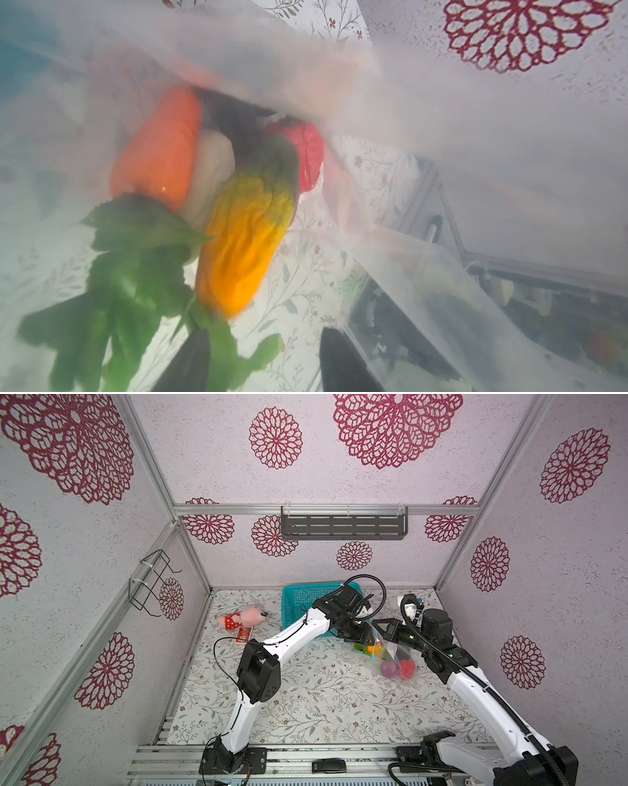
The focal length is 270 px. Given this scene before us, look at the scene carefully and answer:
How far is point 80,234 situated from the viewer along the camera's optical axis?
0.18m

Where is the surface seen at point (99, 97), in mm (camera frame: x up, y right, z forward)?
(72, -167, 182)

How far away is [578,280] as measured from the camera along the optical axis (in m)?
0.62

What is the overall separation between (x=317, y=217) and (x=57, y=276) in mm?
274

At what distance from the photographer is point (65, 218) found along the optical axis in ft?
0.56

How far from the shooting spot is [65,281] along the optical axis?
17.0 centimetres

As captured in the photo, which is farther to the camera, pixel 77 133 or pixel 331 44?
pixel 331 44

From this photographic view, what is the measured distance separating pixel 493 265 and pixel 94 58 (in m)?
0.81

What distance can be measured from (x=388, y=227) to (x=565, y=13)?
332 mm

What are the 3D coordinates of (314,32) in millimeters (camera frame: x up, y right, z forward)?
(201, -3, 354)

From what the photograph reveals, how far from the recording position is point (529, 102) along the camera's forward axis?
0.47 m

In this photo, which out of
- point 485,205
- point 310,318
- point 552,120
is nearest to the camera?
point 310,318

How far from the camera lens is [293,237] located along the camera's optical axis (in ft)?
1.10

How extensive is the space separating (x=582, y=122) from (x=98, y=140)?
1.996ft

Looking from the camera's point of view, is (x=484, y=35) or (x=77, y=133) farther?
(x=484, y=35)

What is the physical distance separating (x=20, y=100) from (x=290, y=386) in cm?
37.9

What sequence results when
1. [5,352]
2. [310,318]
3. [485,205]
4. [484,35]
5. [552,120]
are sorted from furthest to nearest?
[485,205] → [552,120] → [484,35] → [310,318] → [5,352]

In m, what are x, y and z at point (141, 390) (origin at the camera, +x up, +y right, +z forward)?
(-0.156, -0.147, 0.210)

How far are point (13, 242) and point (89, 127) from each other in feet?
0.30

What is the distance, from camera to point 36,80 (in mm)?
154

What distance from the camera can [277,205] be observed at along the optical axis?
17.0cm

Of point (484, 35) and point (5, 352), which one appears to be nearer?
point (5, 352)

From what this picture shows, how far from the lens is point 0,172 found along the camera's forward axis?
14.2 cm
